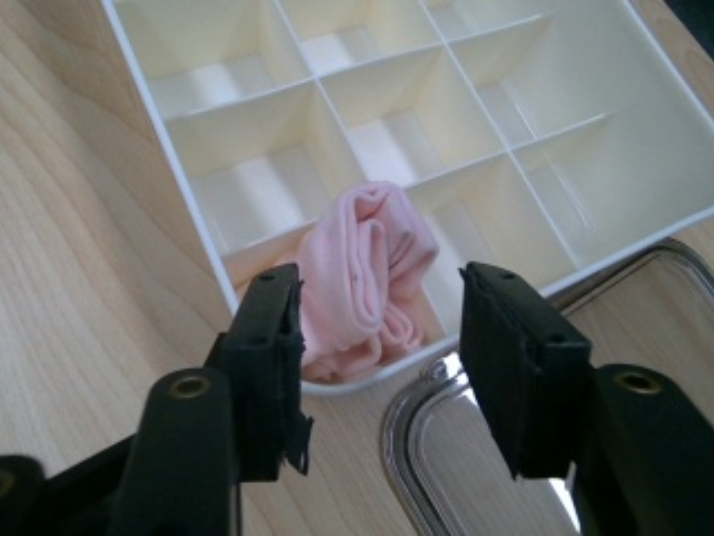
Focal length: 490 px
**Question:** Please report the distance between the lens and the point at (445, 501). (in inches) A rough figure will do.
**Answer:** approximately 8 in

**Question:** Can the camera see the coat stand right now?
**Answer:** no

**Question:** What's the depth of the white plastic divided tray @ (637, 123) in this frame? (in inches) A rough figure will do.
**Answer:** approximately 9 in

